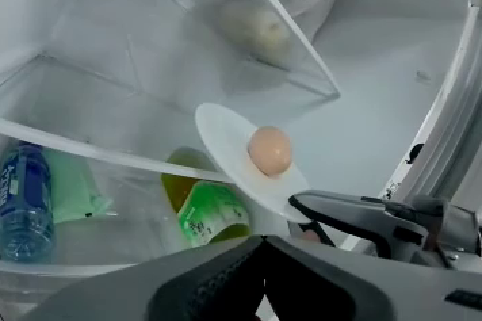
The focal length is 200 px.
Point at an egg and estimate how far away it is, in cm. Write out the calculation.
Position in the image: (270, 148)
Endpoints: (256, 132), (286, 170)
Apparent span = sqrt((286 - 256)^2 + (170 - 132)^2) = 48 px
Real span ≈ 4.6 cm
Distance = focal length * real span / apparent span = 200 * 4.6 / 48 = 19.2 cm
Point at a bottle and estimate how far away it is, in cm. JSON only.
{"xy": [211, 214], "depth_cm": 30.5}
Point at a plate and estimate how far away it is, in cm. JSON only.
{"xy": [224, 130], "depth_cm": 18.9}
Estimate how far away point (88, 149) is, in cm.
13.5
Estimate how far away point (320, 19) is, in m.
0.347
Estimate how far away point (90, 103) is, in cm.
32.6
